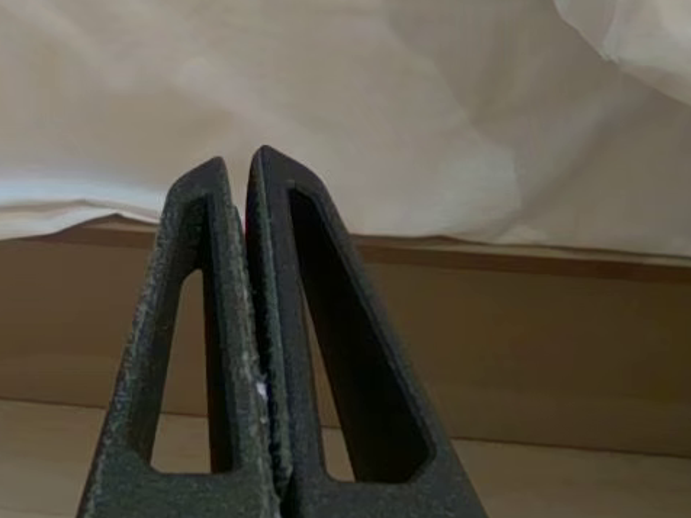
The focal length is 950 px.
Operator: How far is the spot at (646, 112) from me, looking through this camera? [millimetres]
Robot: 658 mm
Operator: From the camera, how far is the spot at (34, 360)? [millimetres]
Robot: 911 mm
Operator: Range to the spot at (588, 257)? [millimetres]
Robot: 726 mm
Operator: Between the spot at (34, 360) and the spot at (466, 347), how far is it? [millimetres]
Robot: 415 mm
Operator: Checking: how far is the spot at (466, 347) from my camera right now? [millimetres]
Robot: 890 mm
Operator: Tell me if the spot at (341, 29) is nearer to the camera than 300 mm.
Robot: no
